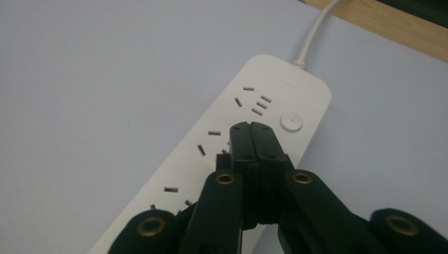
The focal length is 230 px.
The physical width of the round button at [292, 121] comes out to 0.6 inches.
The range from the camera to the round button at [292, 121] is 5.9 inches.
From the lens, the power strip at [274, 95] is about 6.4 inches away.
